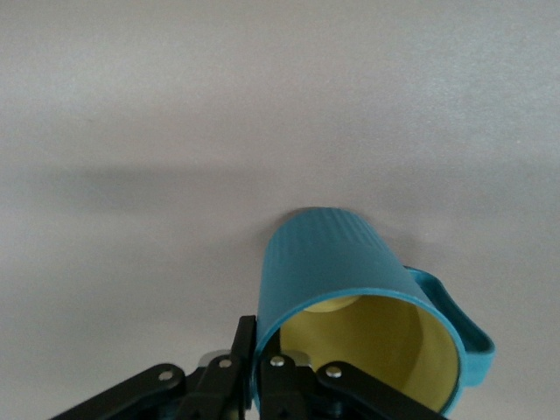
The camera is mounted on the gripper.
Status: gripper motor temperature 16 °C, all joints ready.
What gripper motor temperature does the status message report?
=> The gripper motor temperature is reported as 16 °C.
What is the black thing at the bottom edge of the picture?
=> It is the gripper, with its dark fingers at the rim of the cup.
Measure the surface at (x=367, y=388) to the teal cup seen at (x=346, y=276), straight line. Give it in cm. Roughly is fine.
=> 4 cm
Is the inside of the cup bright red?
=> No, the inside of the cup is yellow.
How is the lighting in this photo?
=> Dim and soft, with faint shadows.
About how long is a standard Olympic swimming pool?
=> A standard Olympic swimming pool is 50 metres long.
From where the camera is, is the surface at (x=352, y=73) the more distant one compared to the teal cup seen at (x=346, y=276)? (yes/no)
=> yes
